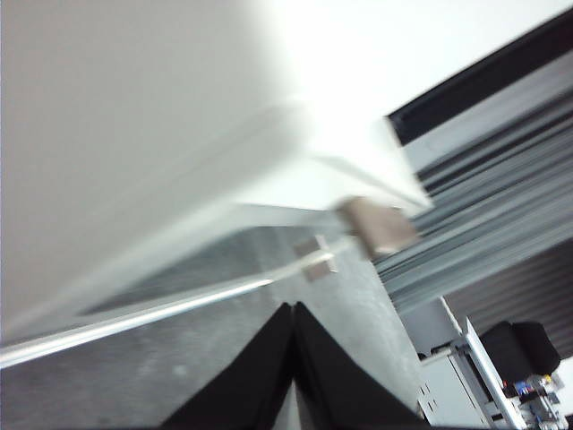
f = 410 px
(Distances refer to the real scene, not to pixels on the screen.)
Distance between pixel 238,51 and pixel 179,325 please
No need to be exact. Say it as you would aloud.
twenty-eight centimetres
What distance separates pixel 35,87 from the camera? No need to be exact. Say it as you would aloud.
twelve centimetres
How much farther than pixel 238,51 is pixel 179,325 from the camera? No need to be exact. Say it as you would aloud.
twenty-three centimetres
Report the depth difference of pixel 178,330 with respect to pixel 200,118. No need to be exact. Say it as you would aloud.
twenty-three centimetres
